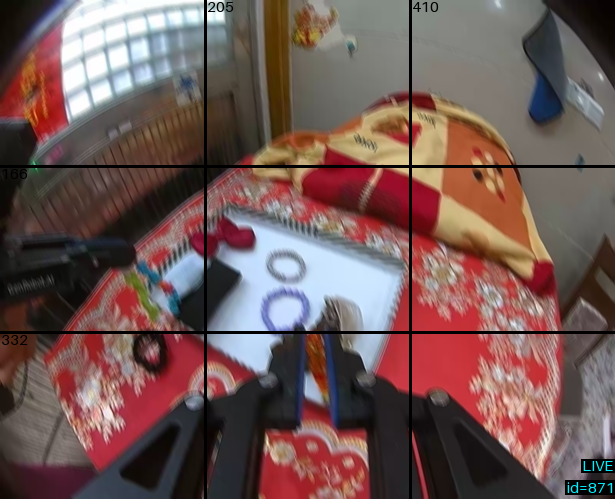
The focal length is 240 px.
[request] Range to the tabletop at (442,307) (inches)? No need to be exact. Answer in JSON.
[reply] {"value_in": 12}
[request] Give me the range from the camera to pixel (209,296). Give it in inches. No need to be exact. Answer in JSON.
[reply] {"value_in": 11}
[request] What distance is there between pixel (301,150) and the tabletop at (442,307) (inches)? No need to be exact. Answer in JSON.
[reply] {"value_in": 17}
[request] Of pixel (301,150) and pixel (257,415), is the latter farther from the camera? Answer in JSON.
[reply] {"value": false}
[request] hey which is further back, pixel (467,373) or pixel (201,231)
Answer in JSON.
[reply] {"value": "pixel (201,231)"}
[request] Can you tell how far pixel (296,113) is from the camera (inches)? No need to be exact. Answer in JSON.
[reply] {"value_in": 29}
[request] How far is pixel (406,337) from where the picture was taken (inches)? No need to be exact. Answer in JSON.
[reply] {"value_in": 11}
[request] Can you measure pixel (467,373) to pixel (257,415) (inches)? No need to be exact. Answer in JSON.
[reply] {"value_in": 12}
